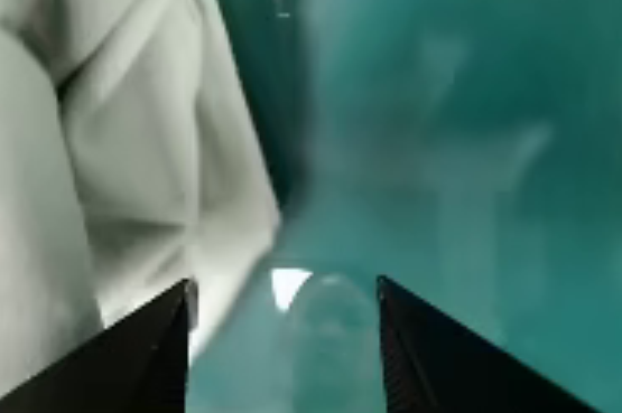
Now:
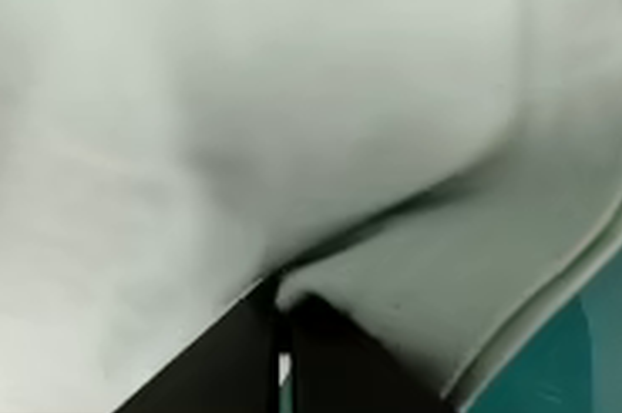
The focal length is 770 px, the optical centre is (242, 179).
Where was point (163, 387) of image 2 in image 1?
on the gripper
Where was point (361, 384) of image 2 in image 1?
on the gripper
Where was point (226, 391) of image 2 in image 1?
on the gripper
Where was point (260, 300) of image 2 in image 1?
on the gripper
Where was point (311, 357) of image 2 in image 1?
on the gripper
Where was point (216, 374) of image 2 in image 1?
on the gripper
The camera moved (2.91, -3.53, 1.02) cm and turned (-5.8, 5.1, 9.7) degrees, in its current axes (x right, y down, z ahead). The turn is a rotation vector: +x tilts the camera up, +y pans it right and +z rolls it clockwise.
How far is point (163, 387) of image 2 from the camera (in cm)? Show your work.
Match in image 1: it moves with the camera, so can't triangulate
Estimated depth ≈ 11.3 cm
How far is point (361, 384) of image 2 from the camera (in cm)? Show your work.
Match in image 1: it moves with the camera, so can't triangulate
Estimated depth ≈ 11.4 cm
